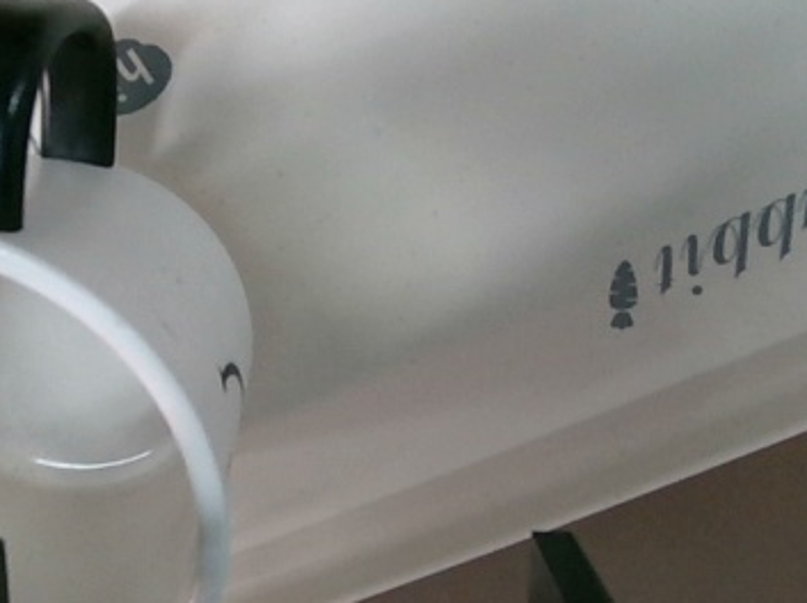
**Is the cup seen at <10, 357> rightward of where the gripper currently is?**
no

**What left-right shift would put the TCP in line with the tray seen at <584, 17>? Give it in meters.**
right by 0.068 m

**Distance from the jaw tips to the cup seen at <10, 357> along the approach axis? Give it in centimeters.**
5.5 cm

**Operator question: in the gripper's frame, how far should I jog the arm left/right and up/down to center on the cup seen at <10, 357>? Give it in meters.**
left by 0.068 m and up by 0.024 m

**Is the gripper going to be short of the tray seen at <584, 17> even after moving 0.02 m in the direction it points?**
yes

